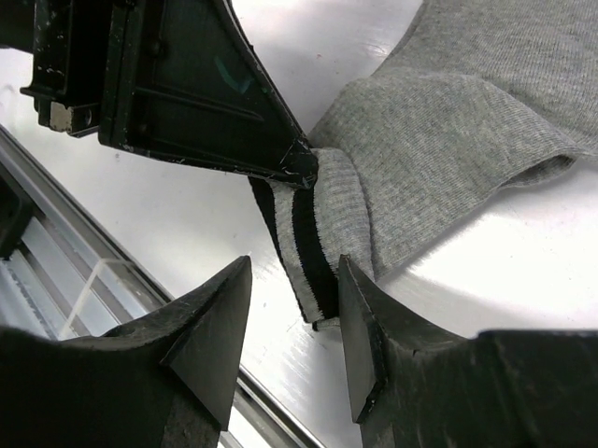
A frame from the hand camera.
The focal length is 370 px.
Depth reading at pixel [433, 328]? Round it. 8 cm
Looking at this photo, what's the depth of pixel [376, 199]? Round it. 16 cm
Which one's nearer, pixel [559, 289] or pixel [488, 75]? pixel [559, 289]
Estimate how far from the lens pixel [443, 168] is. Round it. 15 cm
Check whether the distance from the camera to pixel [518, 143] is below 28 cm. yes
What's the distance from my viewpoint to pixel [120, 248]? Round it. 24 cm
